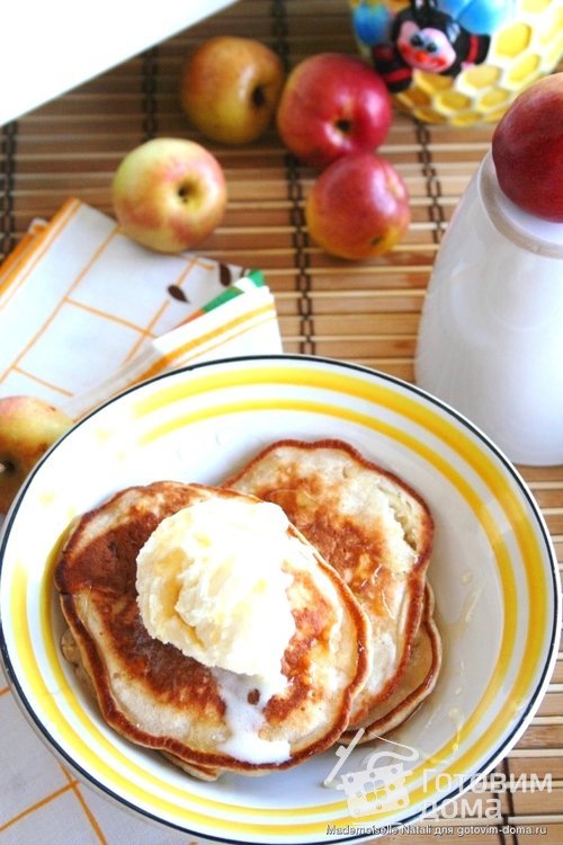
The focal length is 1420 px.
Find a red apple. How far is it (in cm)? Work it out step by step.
Location: (332, 108)
Edges: (280, 135), (383, 82)
Apparent size = sqrt((383 - 280)^2 + (135 - 82)^2) = 116 px
Real size ≈ 5.4 cm
Distance = focal length * real size / apparent size = 1420 * 5.4 / 116 = 66.1 cm
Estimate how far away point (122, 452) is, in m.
0.516
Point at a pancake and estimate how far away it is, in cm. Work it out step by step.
Location: (193, 686)
Edges: (57, 562), (343, 729)
Apparent size = sqrt((343 - 57)^2 + (729 - 562)^2) = 331 px
Real size ≈ 10.9 cm
Distance = focal length * real size / apparent size = 1420 * 10.9 / 331 = 46.8 cm
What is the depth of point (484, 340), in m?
0.537
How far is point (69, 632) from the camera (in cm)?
48.2
